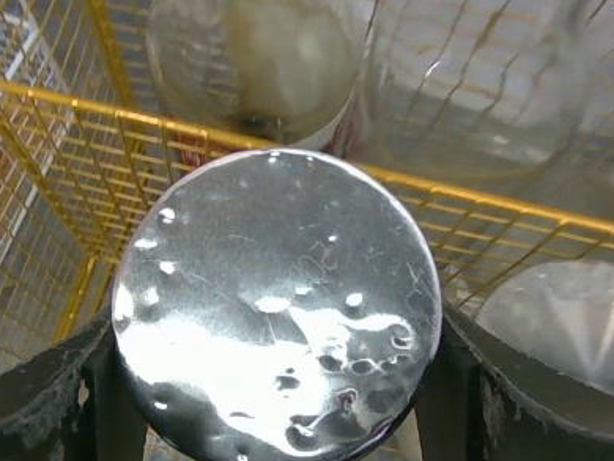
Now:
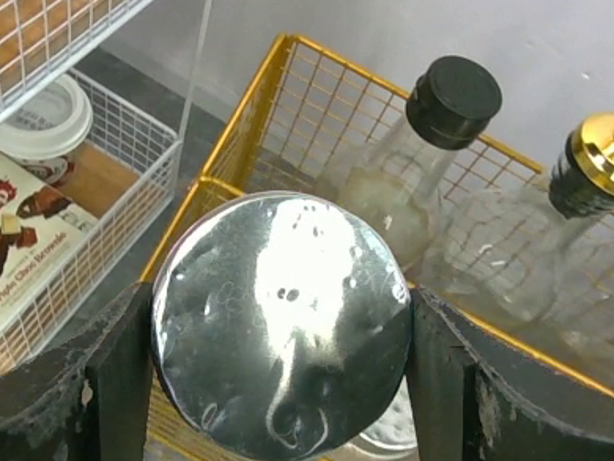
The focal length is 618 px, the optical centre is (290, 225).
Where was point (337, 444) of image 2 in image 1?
moved
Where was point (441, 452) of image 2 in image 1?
on the gripper
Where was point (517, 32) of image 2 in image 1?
out of view
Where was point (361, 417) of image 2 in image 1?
moved
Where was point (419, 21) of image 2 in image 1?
out of view
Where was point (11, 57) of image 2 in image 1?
out of view
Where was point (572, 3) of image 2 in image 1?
out of view
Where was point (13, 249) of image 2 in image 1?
out of view
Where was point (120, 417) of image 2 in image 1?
on the gripper
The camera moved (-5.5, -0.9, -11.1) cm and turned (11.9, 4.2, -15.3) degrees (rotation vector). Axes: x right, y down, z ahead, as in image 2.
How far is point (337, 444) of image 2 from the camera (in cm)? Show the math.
In image 1: it moved, so can't triangulate
Depth ≈ 12.7 cm
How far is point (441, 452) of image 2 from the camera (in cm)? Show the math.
In image 1: it moves with the camera, so can't triangulate
Depth ≈ 11.6 cm
